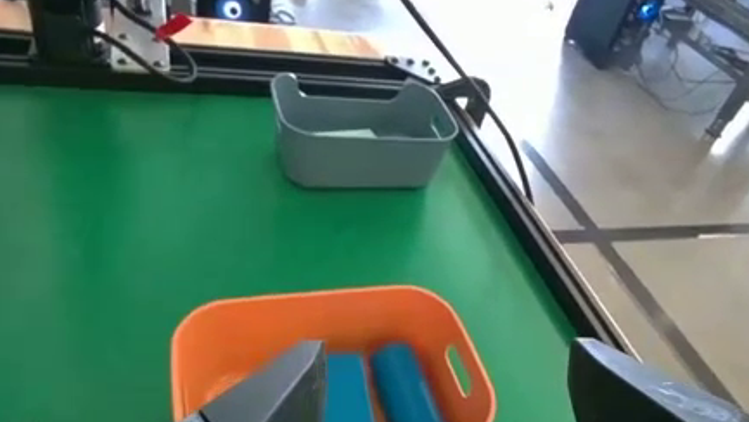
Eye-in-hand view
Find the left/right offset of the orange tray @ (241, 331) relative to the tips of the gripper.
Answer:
0.102 metres to the left
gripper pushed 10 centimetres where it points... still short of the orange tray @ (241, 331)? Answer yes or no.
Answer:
yes
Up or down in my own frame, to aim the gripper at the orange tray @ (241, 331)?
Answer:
down
